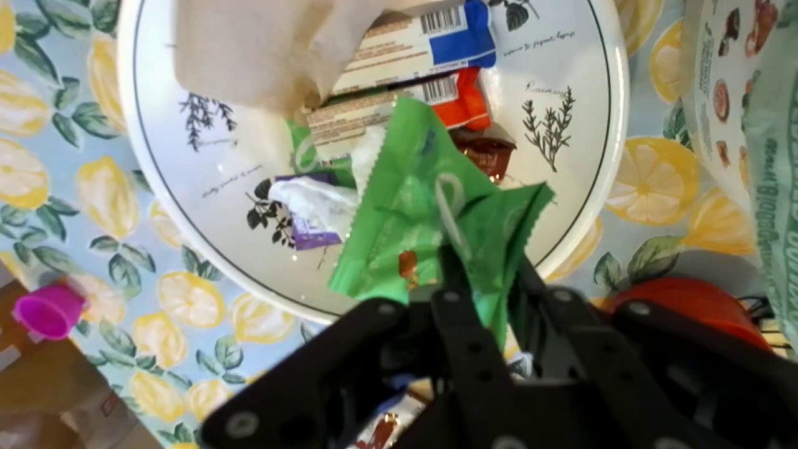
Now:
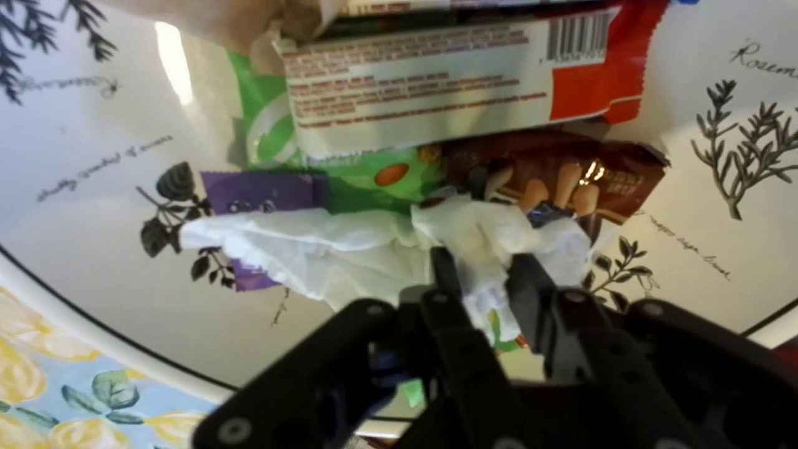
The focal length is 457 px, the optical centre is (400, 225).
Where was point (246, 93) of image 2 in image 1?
[294, 137]
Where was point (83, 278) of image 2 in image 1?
[220, 238]
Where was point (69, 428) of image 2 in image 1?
[198, 389]
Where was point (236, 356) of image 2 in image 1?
[297, 288]
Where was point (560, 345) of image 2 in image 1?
on the gripper
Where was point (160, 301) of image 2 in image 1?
[256, 255]
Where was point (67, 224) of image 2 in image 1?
[214, 210]
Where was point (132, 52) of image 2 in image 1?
[244, 125]
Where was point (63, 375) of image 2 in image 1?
[198, 340]
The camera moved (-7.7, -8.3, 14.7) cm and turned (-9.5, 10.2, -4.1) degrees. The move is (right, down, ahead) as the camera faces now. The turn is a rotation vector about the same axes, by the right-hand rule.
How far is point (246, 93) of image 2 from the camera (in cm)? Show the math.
In image 1: (294, 137)
Lens distortion: small
Without the rotation = (294, 137) rotated by (9.5, -10.2, 4.1) degrees = (206, 35)
Parallax in y = 35 - 93 = -58 px
Pixels from centre = 35 - 225 = -190 px
Depth = (focal length · move down - pixels from centre · move ahead) / parallax = (457 · (-8.3) - (-190) · 14.7) / (-58) = (-3793.1 - (-2793)) / (-58) = -1000.1 / (-58) = 17.2 cm
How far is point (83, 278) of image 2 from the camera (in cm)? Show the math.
In image 1: (220, 238)
Lens distortion: small
Without the rotation = (220, 238) rotated by (9.5, -10.2, 4.1) degrees = (117, 142)
Parallax in y = 142 - 278 = -136 px
Pixels from centre = 142 - 225 = -83 px
Depth = (focal length · move down - pixels from centre · move ahead) / parallax = (457 · (-8.3) - (-83) · 14.7) / (-136) = (-3793.1 - (-1220.1)) / (-136) = -2573 / (-136) = 18.9 cm
